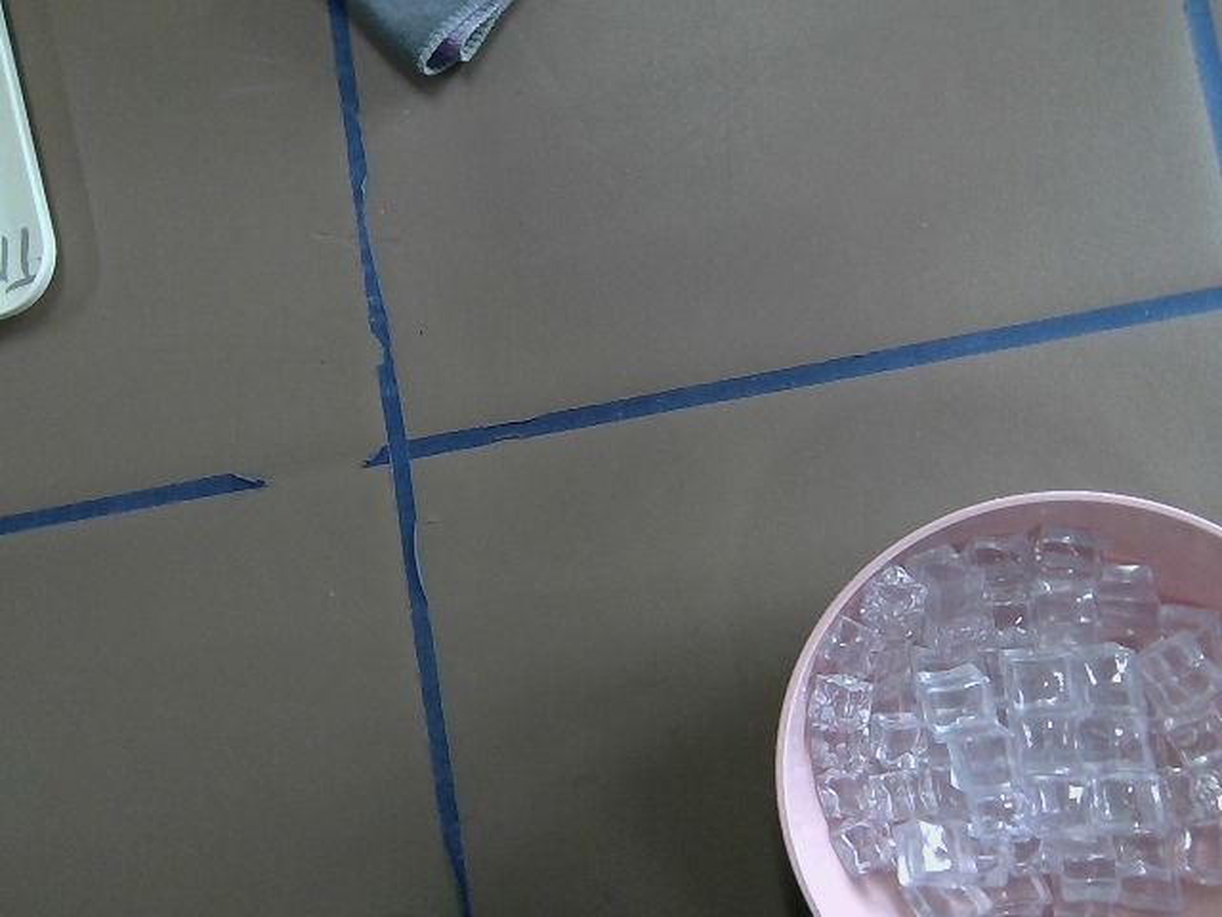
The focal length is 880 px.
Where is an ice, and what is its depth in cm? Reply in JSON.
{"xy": [863, 845], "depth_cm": 35.5}
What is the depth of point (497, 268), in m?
0.444
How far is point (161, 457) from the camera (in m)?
0.468
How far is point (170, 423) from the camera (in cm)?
46.9
